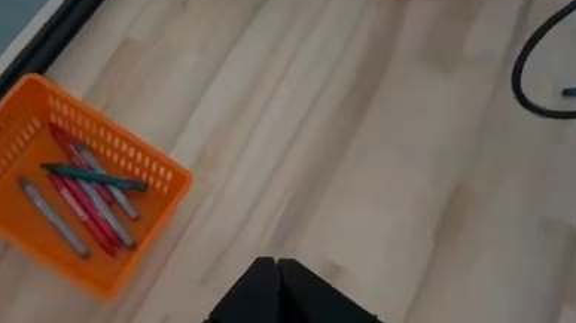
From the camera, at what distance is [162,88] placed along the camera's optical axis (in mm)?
445

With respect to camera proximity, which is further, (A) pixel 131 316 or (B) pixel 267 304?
(A) pixel 131 316

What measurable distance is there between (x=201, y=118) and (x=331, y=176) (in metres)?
0.13

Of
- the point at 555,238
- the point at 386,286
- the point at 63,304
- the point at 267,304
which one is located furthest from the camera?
the point at 555,238

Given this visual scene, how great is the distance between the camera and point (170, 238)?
395mm

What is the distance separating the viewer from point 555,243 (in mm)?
501

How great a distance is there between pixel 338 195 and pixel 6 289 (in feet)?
0.96

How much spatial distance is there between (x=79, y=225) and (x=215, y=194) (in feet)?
0.38

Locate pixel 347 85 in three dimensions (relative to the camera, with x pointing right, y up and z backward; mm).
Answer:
(58, 75, -502)

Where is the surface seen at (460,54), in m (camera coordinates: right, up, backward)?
(0.186, 0.115, -0.558)

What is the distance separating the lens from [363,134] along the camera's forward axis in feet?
1.59

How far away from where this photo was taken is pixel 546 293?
477 mm

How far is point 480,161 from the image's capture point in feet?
1.68

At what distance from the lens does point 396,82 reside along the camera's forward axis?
20.45 inches

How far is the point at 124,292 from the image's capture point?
14.51 inches

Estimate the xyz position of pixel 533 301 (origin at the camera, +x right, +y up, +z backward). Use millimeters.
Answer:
(232, -133, -470)

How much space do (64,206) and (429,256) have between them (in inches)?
12.90

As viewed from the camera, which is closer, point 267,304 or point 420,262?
point 267,304

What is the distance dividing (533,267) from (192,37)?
39.9 centimetres

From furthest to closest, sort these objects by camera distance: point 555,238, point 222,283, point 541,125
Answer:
point 541,125
point 555,238
point 222,283

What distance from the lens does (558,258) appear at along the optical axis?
1.625 feet

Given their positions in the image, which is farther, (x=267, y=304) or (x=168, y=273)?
(x=168, y=273)

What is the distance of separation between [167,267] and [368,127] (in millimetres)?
238
